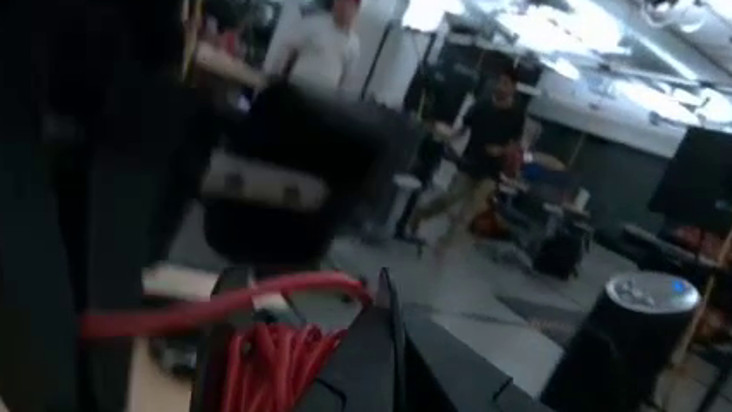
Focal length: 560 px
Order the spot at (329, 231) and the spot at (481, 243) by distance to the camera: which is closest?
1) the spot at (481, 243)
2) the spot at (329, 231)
2
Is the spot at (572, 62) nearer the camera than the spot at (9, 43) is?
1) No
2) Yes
1
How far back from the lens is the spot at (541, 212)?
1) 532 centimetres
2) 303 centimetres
1
